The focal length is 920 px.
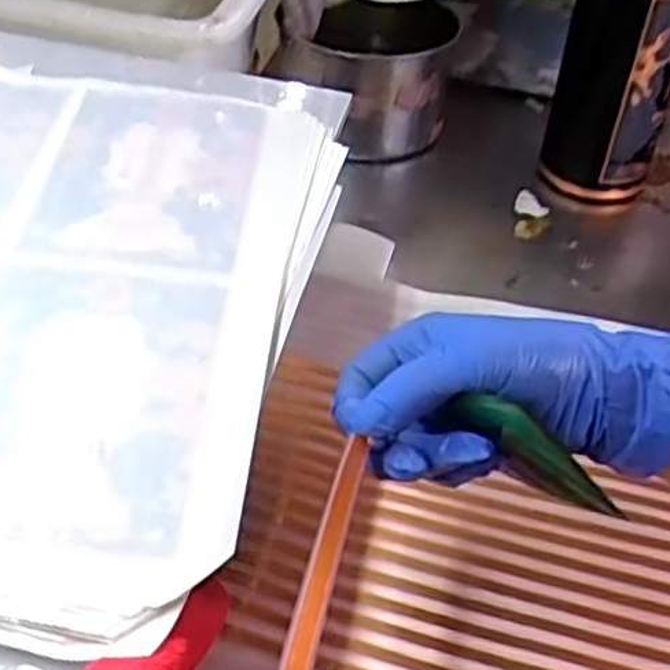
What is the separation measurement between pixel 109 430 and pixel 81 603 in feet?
0.22

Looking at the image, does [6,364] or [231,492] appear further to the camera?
[6,364]

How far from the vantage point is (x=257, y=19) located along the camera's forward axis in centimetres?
70.6

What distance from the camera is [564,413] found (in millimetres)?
367

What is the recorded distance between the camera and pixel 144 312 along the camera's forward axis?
1.214 feet

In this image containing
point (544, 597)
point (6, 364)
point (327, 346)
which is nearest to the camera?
point (6, 364)

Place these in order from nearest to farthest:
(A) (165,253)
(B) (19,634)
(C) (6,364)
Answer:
1. (B) (19,634)
2. (C) (6,364)
3. (A) (165,253)

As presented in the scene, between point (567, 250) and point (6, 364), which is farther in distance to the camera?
point (567, 250)

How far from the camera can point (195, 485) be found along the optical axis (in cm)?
31.1

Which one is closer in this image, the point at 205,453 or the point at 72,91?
the point at 205,453

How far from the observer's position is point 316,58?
0.66 meters

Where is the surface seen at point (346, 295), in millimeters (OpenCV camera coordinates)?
(7, -24, 571)

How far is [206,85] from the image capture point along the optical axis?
49.5cm

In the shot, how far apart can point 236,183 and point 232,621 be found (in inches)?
7.95

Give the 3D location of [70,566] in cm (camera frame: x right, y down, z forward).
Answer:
(-8.2, 7.2, 28.3)

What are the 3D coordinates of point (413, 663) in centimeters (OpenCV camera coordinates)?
(3.4, 14.4, 40.3)

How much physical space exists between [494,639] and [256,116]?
282 mm

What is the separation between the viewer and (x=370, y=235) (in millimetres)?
622

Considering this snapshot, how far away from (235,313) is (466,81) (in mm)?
485

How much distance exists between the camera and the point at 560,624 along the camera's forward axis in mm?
425

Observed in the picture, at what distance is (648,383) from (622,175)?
339 mm

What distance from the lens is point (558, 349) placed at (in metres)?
0.36

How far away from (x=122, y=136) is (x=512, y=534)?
280mm
